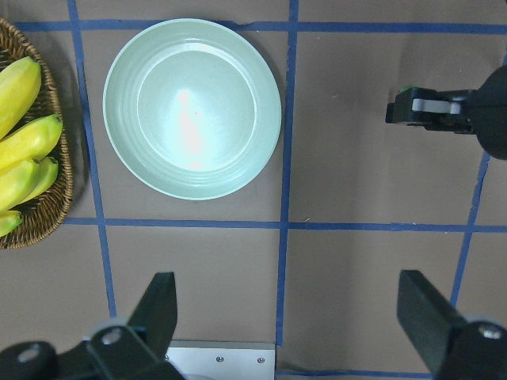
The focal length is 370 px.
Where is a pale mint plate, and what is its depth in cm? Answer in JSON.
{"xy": [192, 110], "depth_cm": 42.7}
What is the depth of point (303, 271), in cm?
50.5
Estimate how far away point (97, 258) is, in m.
0.504
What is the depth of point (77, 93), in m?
0.429
